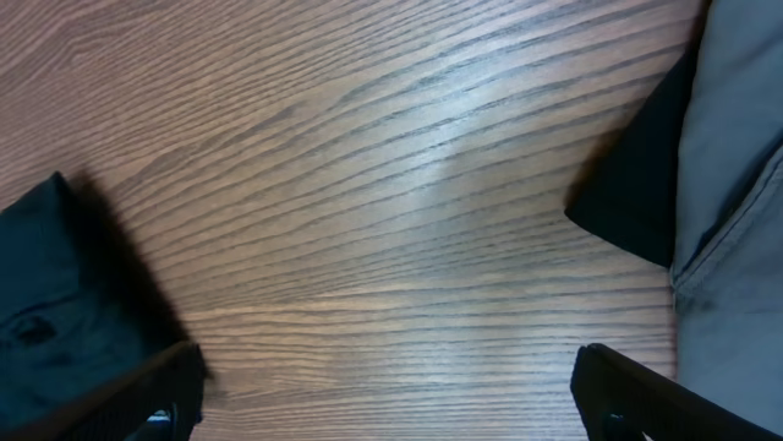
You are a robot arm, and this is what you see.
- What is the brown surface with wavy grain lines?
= A wooden tabletop or board
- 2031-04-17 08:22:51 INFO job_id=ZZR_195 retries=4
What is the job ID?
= The job ID is ZZR_195.
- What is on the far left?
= It is a piece of dark, bluish-green fabric, possibly a folded garment.
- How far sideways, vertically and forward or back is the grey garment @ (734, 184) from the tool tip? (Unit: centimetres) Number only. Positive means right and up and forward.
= (+13.7, +1.9, +7.6)
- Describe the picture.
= A close view from above shows a brown wood-grain surface with dark fabric on the left, grey and black fabric on the right, and dark gripper fingers at the bottom corners.
